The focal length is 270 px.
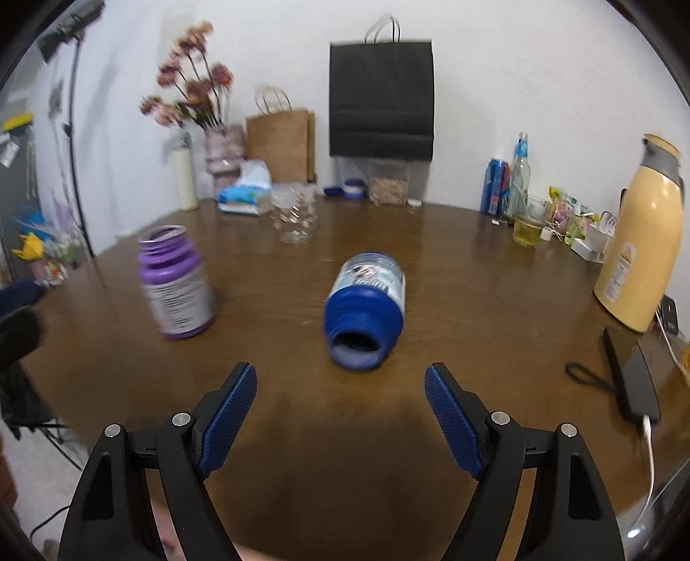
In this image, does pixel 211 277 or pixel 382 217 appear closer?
pixel 211 277

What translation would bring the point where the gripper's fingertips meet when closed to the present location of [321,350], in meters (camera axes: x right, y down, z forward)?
(-0.018, 0.012, 0.094)

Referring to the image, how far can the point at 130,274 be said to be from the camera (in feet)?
1.109

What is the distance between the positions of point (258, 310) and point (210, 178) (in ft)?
2.500

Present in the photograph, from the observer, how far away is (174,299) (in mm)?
203

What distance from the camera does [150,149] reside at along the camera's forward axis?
2.510 feet

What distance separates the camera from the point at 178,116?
1.756 feet

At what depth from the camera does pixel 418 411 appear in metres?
0.171

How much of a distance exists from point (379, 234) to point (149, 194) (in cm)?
105.5

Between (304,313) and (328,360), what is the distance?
0.227 ft

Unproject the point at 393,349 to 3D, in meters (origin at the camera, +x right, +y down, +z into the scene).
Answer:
(0.046, 0.048, 0.225)

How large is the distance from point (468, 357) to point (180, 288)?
0.262 meters

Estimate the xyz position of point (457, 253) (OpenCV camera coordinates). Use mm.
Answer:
(190, -65, 401)

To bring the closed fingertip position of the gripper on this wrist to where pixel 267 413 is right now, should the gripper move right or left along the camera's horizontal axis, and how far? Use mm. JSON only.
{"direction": "left", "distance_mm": 53}

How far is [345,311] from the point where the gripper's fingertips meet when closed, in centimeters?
6.3

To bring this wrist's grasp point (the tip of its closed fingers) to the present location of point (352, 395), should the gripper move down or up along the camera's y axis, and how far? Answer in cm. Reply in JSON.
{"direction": "down", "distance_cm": 3.8}

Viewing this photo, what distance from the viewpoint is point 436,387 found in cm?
10.2

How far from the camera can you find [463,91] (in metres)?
0.512

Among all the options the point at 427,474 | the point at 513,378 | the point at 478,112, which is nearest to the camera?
the point at 427,474

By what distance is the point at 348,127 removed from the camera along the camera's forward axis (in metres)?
0.547

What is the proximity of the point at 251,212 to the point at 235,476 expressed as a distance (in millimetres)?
549

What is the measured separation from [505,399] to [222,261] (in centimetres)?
38.9

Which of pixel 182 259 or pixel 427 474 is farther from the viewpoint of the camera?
pixel 182 259

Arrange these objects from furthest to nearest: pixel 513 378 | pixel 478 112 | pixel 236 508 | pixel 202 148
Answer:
pixel 202 148, pixel 478 112, pixel 513 378, pixel 236 508

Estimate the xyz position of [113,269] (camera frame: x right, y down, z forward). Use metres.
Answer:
(-0.427, -0.046, 0.361)

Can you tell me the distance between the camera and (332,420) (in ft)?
0.545

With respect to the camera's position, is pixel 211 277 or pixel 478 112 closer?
pixel 211 277
